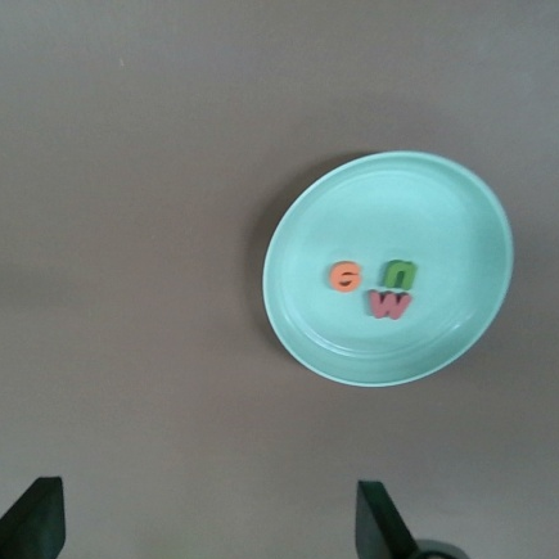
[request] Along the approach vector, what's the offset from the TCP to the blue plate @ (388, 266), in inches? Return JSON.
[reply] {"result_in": 10.1}
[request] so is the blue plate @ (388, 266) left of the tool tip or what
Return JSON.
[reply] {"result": false}
